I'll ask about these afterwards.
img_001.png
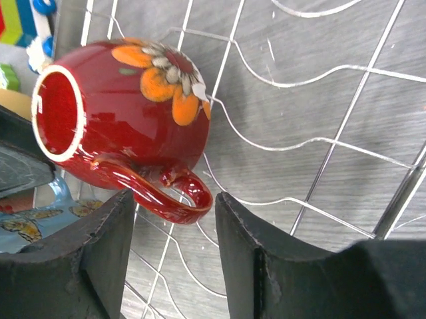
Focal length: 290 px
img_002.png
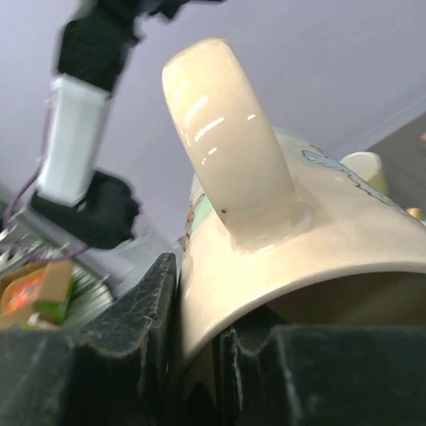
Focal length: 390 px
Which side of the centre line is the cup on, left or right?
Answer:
right
